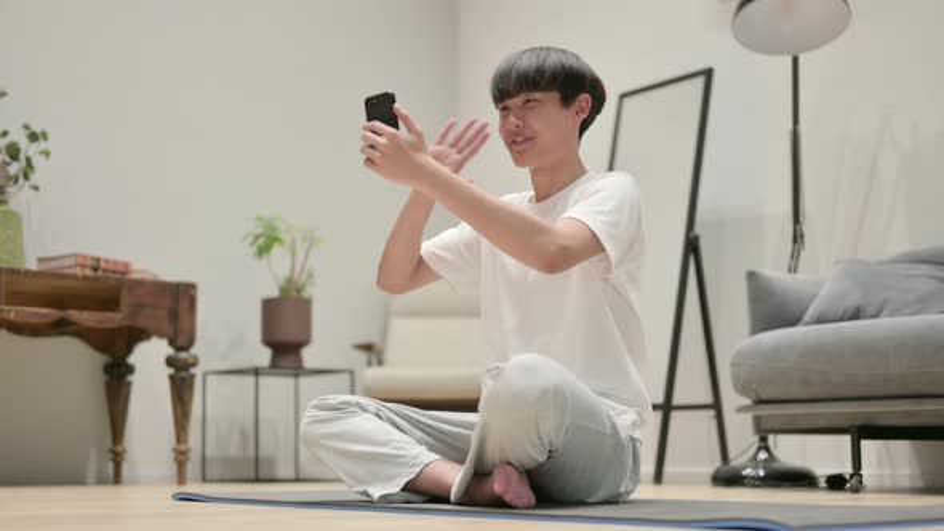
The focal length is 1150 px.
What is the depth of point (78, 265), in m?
3.782
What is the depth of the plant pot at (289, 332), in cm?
441.8
